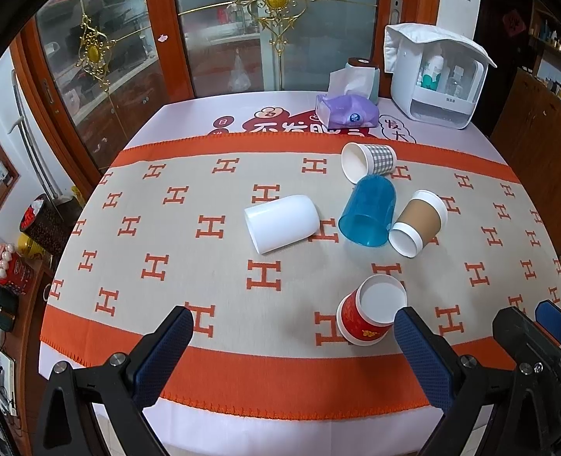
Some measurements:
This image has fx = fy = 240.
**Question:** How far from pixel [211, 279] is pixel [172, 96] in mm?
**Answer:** 729 mm.

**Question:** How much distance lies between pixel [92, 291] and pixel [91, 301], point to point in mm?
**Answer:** 19 mm.

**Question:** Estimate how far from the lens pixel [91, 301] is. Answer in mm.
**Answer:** 298 mm.

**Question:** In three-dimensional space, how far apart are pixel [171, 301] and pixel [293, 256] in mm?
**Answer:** 186 mm.

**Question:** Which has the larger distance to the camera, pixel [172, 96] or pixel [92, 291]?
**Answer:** Pixel [172, 96].

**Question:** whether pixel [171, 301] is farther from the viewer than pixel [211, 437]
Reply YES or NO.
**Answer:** YES.

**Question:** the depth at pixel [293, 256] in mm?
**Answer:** 334 mm.

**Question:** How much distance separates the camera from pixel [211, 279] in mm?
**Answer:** 319 mm.

